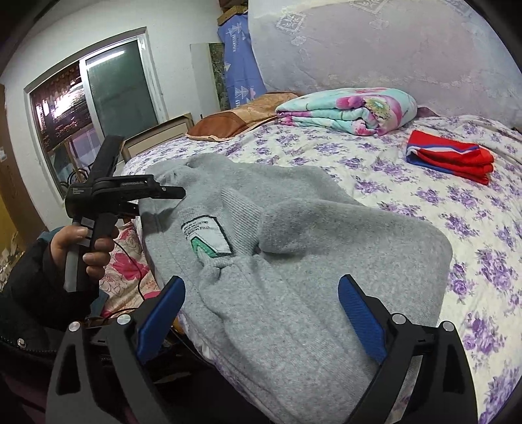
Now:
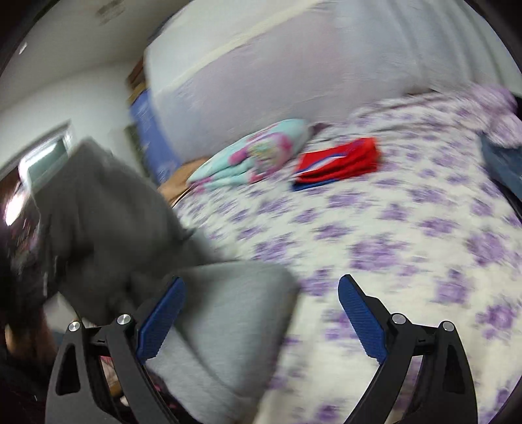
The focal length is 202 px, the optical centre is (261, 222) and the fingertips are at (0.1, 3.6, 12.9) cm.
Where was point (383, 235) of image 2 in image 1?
[501, 255]
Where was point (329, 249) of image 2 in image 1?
[460, 243]
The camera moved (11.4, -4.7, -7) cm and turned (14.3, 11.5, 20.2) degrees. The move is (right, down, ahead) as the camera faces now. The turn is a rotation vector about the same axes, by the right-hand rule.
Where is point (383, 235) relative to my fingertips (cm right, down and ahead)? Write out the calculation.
Match in image 1: (501, 255)
Lens distortion: too large to triangulate
Depth by eye ≈ 23.2 cm
Right of the camera ≈ 16.2 cm
Down from the camera ≈ 1.8 cm
From the fingertips = (right, down, depth) - fingertips = (16.2, 1.8, 23.2) - (0.1, 3.6, 12.9) = (16.1, -1.8, 10.3) cm
Between the fingers? no
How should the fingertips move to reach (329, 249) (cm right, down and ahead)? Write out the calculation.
Match in image 1: (460, 243)
Lens distortion: too large to triangulate
Depth by eye ≈ 26.4 cm
Right of the camera ≈ 9.2 cm
Down from the camera ≈ 3.7 cm
From the fingertips = (right, down, depth) - fingertips = (9.2, 3.7, 26.4) - (0.1, 3.6, 12.9) = (9.1, 0.1, 13.5) cm
Between the fingers? no
